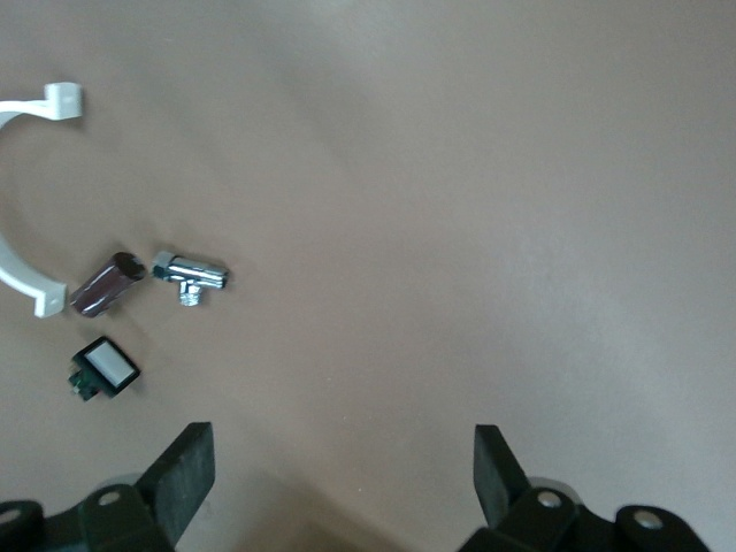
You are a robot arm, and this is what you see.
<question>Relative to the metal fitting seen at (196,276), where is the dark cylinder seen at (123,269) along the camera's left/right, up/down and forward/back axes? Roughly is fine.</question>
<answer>61 mm to the left, 6 mm up, 1 mm forward</answer>
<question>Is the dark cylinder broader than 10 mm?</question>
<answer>yes</answer>
